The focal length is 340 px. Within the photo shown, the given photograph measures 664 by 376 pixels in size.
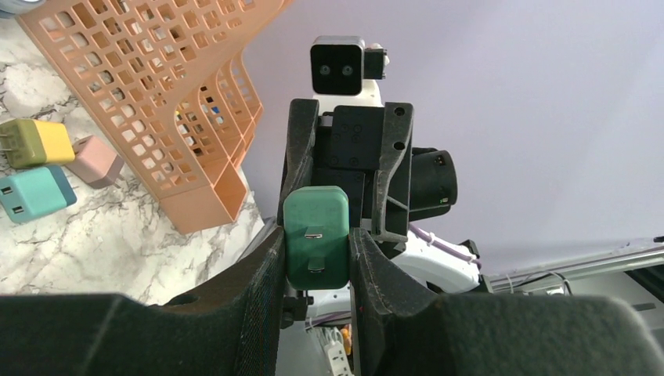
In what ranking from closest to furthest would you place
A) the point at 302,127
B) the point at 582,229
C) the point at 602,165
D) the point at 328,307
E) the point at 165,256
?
1. the point at 302,127
2. the point at 165,256
3. the point at 328,307
4. the point at 602,165
5. the point at 582,229

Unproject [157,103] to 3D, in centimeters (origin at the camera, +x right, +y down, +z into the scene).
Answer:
(-21.1, -10.6, 40.1)

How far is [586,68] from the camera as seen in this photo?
2.164 ft

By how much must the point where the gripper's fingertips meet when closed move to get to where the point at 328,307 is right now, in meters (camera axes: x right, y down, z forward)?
(-0.003, 0.160, 0.376)

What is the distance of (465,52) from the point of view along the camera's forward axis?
0.678 m

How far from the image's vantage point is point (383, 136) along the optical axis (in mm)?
233

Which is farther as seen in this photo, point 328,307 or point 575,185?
point 575,185

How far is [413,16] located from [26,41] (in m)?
0.606

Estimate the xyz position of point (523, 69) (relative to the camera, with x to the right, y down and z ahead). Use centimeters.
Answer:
(37.8, -24.7, 67.5)

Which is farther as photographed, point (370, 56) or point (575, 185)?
point (575, 185)

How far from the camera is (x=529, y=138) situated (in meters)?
0.716

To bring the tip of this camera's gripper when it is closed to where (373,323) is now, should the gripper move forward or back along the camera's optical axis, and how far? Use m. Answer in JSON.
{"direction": "back", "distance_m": 0.092}

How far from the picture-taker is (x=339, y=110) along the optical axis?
0.260 metres

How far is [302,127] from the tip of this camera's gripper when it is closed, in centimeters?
11.3

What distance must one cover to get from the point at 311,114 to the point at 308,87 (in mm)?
524

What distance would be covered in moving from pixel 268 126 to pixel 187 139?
254mm

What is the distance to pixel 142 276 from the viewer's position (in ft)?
1.373

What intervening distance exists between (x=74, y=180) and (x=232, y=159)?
258mm

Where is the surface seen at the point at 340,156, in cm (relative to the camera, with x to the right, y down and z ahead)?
(0.4, -2.7, 25.2)

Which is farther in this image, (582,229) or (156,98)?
(582,229)

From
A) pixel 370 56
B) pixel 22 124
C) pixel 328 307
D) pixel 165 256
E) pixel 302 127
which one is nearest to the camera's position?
pixel 302 127

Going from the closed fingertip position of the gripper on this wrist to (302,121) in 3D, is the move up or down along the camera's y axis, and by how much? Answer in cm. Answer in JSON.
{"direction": "up", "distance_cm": 7.0}

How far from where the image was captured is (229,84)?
61.4cm

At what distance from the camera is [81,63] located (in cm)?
37.0

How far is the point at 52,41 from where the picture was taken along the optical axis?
35.7 cm

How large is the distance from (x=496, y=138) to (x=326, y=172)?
59.7cm

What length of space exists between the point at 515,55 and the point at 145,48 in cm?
65.2
